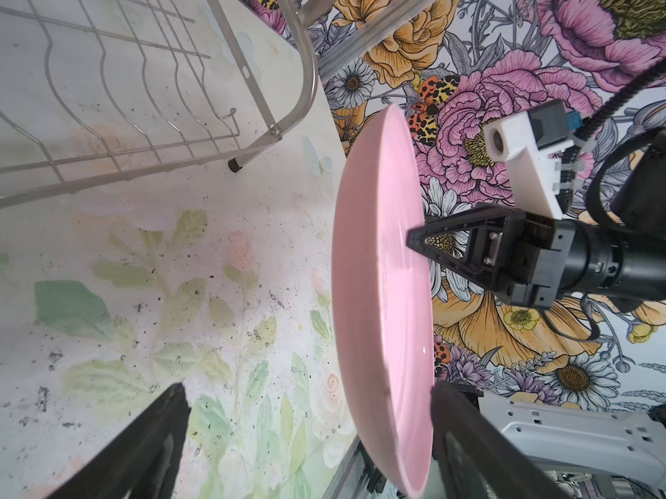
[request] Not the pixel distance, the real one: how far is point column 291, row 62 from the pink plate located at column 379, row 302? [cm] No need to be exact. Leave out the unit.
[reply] 65
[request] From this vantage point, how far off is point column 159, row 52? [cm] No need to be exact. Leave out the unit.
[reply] 29
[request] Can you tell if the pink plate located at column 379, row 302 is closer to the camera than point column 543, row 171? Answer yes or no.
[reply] yes
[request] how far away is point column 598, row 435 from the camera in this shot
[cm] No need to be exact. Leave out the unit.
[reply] 38
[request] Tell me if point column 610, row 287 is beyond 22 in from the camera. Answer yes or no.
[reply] no
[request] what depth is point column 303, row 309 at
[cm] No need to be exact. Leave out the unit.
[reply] 39
